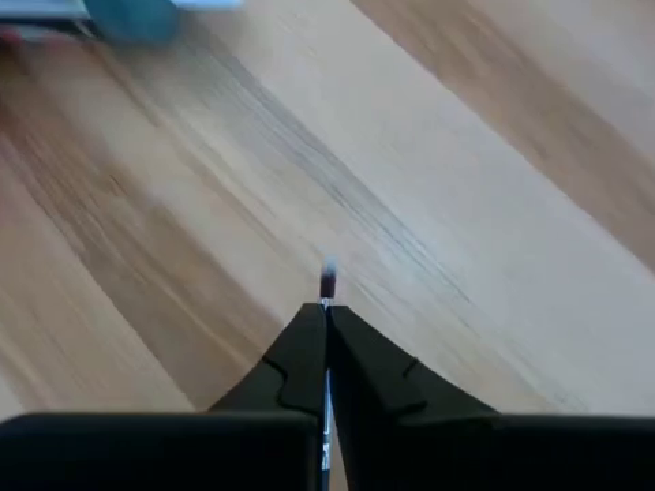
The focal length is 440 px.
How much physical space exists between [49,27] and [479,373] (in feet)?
0.572

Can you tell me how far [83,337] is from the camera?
14.0cm

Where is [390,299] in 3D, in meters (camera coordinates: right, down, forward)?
(0.020, 0.017, 0.142)

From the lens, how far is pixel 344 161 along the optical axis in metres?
0.150

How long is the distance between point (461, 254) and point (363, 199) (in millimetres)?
36

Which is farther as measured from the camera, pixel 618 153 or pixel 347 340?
pixel 618 153

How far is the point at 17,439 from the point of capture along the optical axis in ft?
0.109

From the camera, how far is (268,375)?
6.8 cm

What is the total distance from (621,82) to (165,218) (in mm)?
158

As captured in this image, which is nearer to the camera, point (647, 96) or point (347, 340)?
point (347, 340)

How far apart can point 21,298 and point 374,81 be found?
5.63 inches

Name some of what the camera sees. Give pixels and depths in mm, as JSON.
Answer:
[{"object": "thin paint brush", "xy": [326, 284], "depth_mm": 142}]

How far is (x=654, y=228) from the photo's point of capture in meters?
0.146

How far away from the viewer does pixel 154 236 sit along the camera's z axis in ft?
0.478

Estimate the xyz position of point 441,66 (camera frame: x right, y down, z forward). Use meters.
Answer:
(0.039, -0.062, 0.157)

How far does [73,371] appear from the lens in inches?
5.41

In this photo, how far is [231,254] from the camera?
145 millimetres
